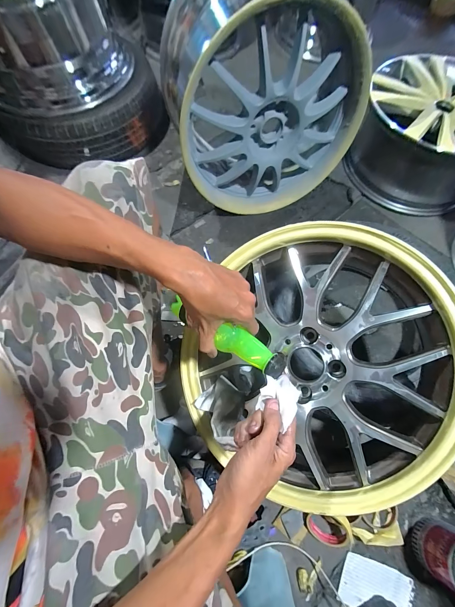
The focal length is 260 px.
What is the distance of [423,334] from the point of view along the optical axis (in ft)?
1.194

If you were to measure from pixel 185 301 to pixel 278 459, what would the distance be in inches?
8.27

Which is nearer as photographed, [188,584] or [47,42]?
[188,584]

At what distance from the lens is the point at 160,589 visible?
21.4 cm

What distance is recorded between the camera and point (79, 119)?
94.5 cm

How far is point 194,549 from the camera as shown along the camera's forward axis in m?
0.232

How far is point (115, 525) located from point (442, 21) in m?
2.435

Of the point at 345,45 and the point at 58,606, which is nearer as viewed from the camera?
the point at 58,606

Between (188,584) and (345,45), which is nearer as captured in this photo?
(188,584)

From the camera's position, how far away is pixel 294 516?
0.511m

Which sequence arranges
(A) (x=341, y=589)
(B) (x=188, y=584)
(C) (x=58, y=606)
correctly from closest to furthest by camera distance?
(B) (x=188, y=584)
(C) (x=58, y=606)
(A) (x=341, y=589)

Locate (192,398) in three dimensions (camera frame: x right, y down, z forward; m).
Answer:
(-0.062, 0.189, 0.480)

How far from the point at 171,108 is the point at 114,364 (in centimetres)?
92.0

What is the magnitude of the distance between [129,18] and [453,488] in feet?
7.450

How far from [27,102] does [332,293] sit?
1128 millimetres

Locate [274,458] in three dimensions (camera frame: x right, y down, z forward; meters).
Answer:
(0.056, 0.180, 0.269)

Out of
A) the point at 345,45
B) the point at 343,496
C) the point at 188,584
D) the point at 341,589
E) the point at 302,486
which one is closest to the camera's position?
the point at 188,584

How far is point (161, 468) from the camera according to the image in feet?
1.061

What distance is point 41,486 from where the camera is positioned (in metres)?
0.268

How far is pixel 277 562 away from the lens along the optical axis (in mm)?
456

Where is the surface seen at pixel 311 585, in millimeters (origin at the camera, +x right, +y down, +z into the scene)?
(179, 596, 456)

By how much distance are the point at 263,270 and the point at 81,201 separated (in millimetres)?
290

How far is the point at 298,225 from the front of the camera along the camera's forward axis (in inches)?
16.84
